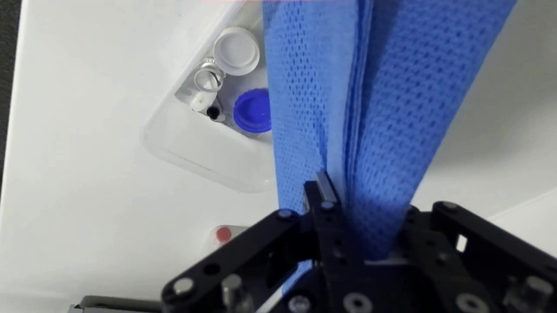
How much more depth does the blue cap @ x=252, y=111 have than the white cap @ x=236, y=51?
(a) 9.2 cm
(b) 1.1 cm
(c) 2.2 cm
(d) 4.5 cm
(d) 4.5 cm
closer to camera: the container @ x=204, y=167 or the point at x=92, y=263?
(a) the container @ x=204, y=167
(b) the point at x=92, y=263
(a) the container @ x=204, y=167
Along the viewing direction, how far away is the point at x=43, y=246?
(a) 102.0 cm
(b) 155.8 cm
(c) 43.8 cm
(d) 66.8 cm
(c) 43.8 cm
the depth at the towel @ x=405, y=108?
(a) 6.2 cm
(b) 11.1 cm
(b) 11.1 cm
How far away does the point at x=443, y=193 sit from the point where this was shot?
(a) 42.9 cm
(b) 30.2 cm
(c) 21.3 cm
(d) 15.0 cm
(a) 42.9 cm
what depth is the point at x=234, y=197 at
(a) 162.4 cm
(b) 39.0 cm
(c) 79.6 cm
(b) 39.0 cm
